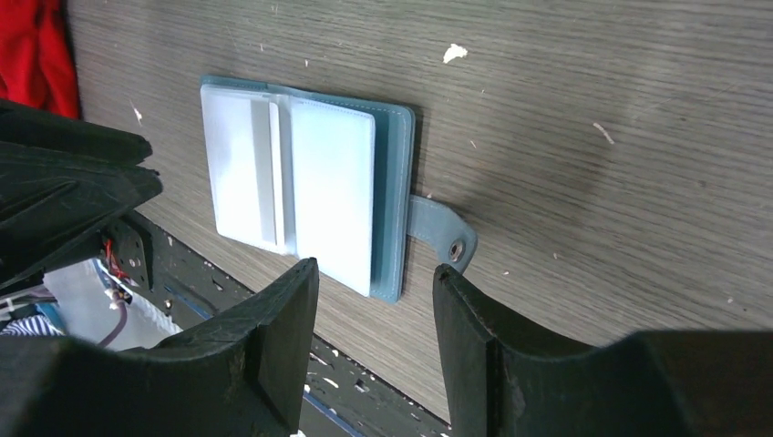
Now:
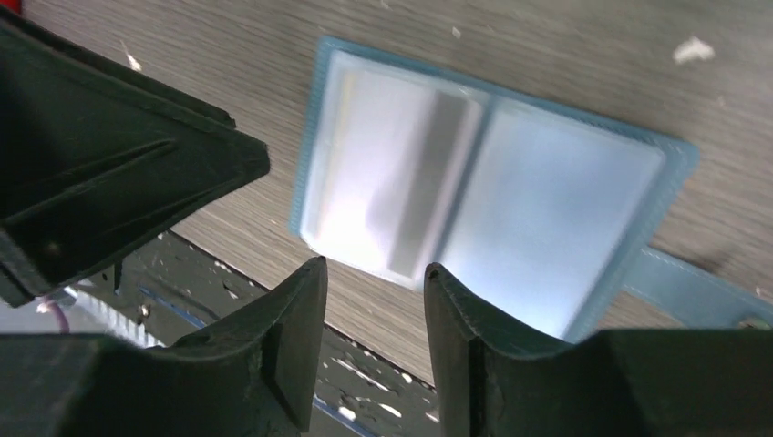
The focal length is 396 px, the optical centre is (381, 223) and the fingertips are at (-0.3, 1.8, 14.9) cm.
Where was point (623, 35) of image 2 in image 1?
[407, 48]
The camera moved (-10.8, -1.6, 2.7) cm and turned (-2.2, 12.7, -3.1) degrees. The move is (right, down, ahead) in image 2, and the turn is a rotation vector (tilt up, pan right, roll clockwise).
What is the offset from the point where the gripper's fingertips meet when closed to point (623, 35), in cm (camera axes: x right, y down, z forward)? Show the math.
In image 1: (407, 48)
Lens distortion: small
Without the rotation = (407, 48) rotated by (2.2, -12.7, 3.1) degrees = (329, 27)
Shift in x = 329 - 623 = -294 px
Pixels from centre = 329 - 381 = -52 px
Depth = (focal length · move right - pixels from centre · move ahead) / shift = (396 · (-10.8) - (-52) · 2.7) / (-294) = (-4276.8 - (-140.4)) / (-294) = -4136.4 / (-294) = 14.1 cm
Right of the camera ≈ 8.8 cm
Down from the camera ≈ -6.8 cm
From the fingertips = (right, down, depth) - fingertips = (8.8, -6.8, 14.1) - (-0.3, 1.8, 14.9) = (9.1, -8.6, -0.8) cm
Is that point where the fingertips would close? no
